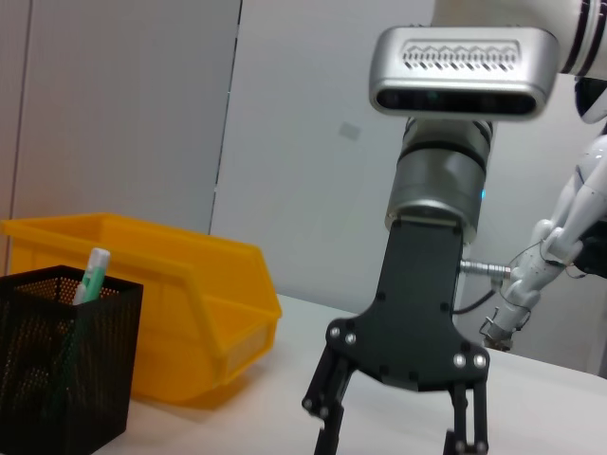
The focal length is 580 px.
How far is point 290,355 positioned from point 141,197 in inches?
11.15

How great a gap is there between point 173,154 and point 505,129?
194.0 cm

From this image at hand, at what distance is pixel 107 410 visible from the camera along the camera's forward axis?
0.401 metres

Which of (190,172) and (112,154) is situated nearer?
(112,154)

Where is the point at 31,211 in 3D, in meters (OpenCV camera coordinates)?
(-0.259, -0.018, 0.570)

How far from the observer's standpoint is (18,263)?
0.502 m

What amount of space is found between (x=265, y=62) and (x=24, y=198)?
0.452m

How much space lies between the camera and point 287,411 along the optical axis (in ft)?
1.648

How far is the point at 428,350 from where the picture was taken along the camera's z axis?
0.310 m

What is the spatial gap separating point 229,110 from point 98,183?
1.028 ft

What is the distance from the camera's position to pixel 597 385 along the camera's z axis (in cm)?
70.9

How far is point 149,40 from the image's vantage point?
2.259 feet

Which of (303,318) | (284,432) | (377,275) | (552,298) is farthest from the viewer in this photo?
(552,298)

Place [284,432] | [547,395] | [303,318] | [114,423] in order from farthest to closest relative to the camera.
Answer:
[303,318] → [547,395] → [284,432] → [114,423]

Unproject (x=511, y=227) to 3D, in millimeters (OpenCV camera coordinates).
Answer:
(897, -8, 2436)

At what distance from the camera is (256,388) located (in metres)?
0.541

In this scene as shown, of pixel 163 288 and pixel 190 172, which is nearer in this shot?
pixel 163 288

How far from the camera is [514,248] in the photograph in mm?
2440

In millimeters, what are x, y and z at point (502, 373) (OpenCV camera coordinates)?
(244, 171, 695)

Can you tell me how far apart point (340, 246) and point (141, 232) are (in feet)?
1.206

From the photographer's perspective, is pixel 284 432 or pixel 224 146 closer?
pixel 284 432

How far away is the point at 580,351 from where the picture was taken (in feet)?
8.017

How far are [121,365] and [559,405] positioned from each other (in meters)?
0.467
